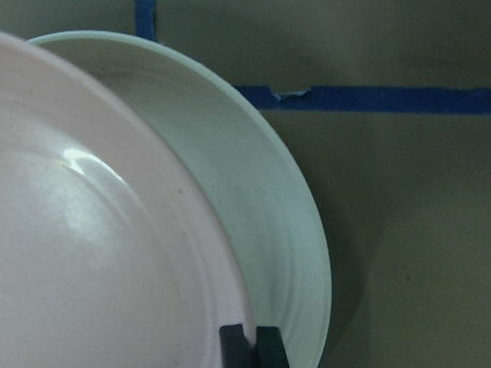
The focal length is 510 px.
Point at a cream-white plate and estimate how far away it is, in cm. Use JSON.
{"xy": [249, 177], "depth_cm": 20.4}
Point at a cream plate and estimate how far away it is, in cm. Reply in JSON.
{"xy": [50, 279], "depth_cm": 18.1}
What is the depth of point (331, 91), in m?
0.20
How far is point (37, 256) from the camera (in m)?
0.18
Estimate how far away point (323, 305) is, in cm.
19.2
